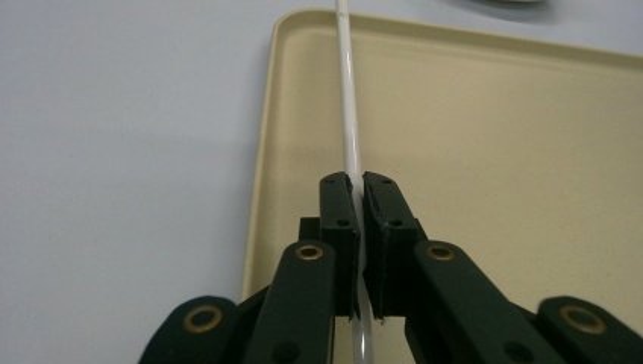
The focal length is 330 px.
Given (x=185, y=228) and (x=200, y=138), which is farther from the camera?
(x=200, y=138)

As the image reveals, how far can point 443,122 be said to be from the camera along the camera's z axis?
185 mm

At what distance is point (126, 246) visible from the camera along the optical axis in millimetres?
118

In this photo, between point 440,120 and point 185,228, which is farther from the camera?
point 440,120

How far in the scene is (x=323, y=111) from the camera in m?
0.17

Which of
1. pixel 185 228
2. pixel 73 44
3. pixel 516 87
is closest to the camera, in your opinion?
pixel 185 228

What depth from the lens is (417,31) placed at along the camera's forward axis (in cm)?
22.9

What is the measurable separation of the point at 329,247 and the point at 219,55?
0.530 ft

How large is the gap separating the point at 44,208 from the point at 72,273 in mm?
31

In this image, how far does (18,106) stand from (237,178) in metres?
0.10

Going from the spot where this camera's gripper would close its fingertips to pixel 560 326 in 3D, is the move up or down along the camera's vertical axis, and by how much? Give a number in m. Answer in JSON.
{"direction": "down", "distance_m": 0.017}

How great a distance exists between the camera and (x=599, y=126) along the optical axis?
0.687ft

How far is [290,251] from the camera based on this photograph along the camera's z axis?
2.79 inches

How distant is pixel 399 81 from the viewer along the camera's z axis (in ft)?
0.66

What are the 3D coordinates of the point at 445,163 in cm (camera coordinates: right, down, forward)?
(6.3, -0.9, 16.6)

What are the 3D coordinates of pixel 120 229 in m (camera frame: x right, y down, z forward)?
(-0.074, 0.018, 0.121)

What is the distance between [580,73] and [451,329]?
0.28 meters

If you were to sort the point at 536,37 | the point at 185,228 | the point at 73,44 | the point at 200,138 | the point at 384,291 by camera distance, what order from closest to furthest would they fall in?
the point at 384,291 < the point at 185,228 < the point at 200,138 < the point at 73,44 < the point at 536,37

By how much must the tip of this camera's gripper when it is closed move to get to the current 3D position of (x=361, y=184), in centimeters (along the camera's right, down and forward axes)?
(0.4, -0.6, 0.2)

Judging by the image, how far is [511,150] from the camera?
18.1 cm

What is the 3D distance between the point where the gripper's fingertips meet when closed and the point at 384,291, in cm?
4.1

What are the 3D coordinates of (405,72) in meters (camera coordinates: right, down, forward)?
(0.054, -0.070, 0.208)

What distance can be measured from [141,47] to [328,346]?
0.647ft

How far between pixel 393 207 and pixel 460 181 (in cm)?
9.3

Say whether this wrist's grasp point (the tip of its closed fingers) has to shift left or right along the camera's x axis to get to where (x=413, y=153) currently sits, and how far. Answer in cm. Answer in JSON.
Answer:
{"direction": "right", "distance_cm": 3.6}

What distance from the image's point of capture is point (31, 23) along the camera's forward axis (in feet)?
0.59

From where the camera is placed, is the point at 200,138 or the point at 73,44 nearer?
the point at 200,138
